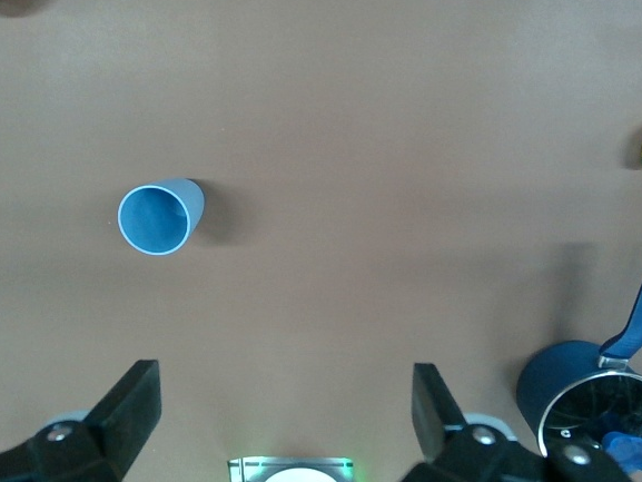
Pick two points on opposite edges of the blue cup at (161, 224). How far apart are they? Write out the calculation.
Real size: about 8.2 cm
Edge pixels: (161, 180), (161, 254)
Size in the image = 254 - 180 = 74 px
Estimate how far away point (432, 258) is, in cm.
58.1
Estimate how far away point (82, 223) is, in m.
0.576
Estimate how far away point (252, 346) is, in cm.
62.2
